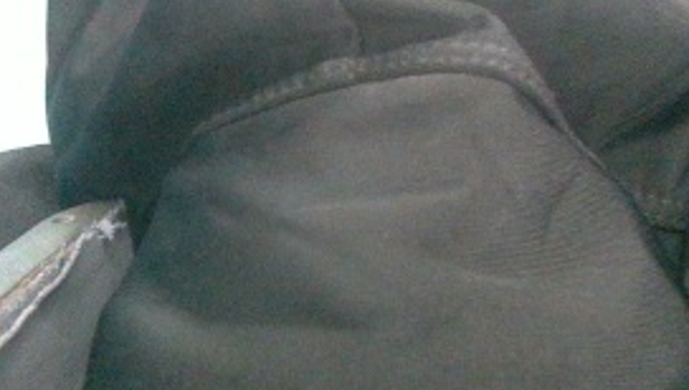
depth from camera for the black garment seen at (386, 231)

3.3 inches.

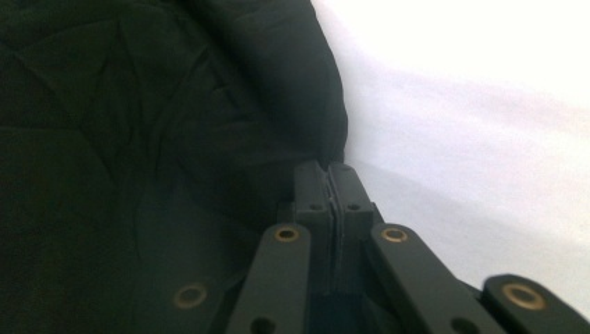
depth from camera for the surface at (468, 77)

5.4 inches.

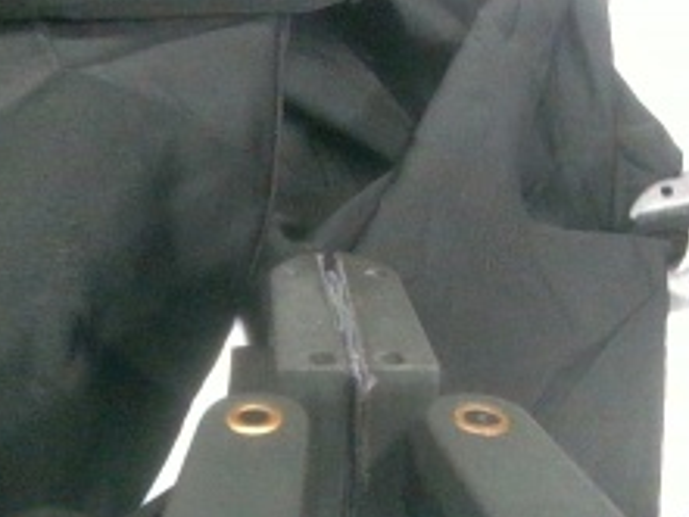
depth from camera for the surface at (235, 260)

3.8 inches.

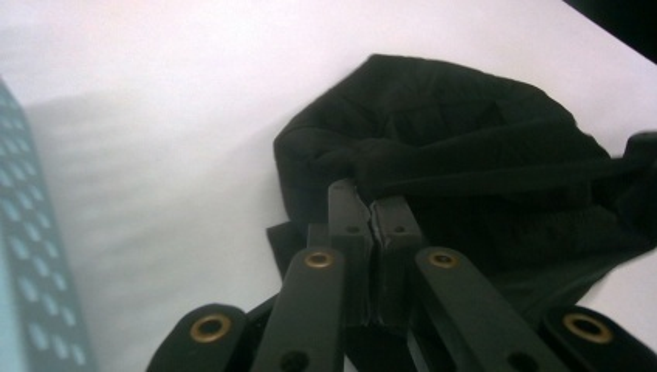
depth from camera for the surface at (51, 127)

7.5 inches.

